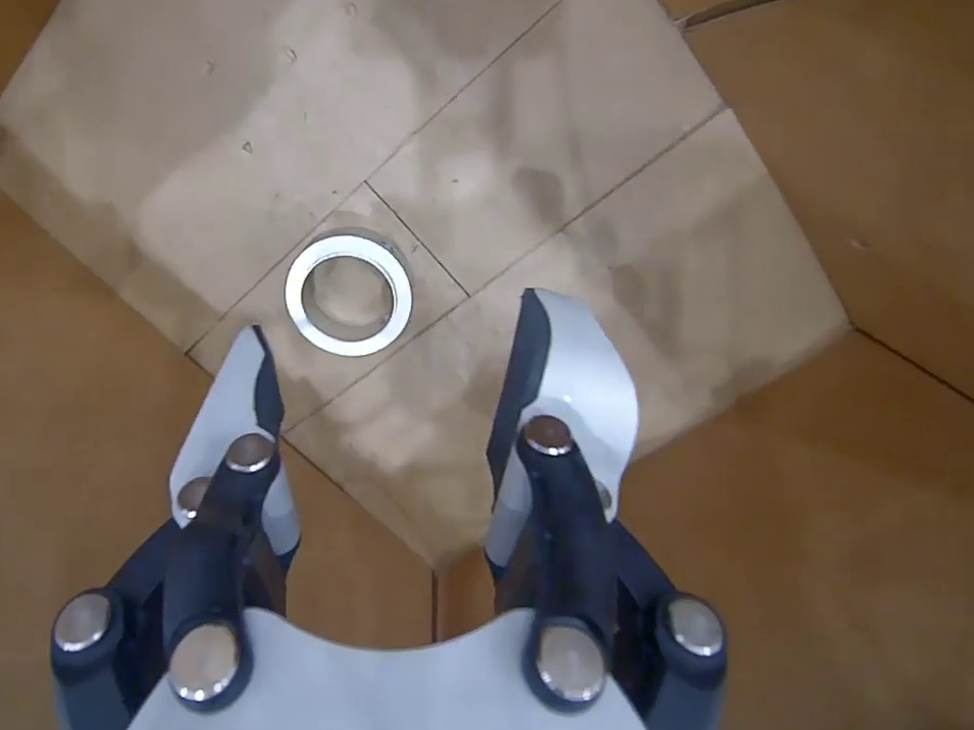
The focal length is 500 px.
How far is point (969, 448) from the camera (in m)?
0.142
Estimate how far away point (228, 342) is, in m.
0.213
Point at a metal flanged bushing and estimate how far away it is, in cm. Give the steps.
Position in the image: (346, 339)
Endpoints: (286, 307), (410, 282)
Apparent size = √((410 - 286)² + (307 - 282)²) = 126 px
Real size ≈ 5.1 cm
Distance from the camera = focal length · real size / apparent size = 500 · 5.1 / 126 = 20.2 cm
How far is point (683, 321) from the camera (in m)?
0.206
